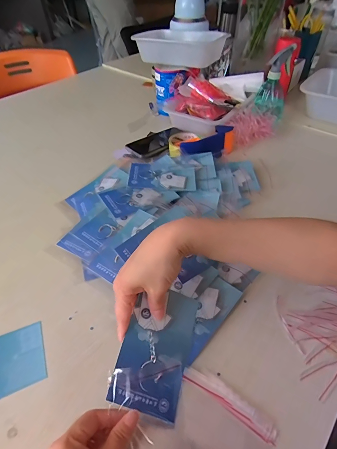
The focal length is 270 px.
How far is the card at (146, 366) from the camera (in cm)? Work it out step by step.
Edge pixels: (170, 290), (141, 413)
True size ≈ 14.5 cm
Apparent size = √((170 - 141)² + (413 - 290)²) = 126 px
Depth = focal length × true size / apparent size = 270 × 14.5 / 126 = 31.1 cm
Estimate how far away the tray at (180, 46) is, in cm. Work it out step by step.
Edge pixels: (131, 38), (225, 41)
True size ≈ 27.4 cm
Apparent size = √((225 - 131)² + (41 - 38)²) = 94 px
Depth = focal length × true size / apparent size = 270 × 27.4 / 94 = 78.7 cm
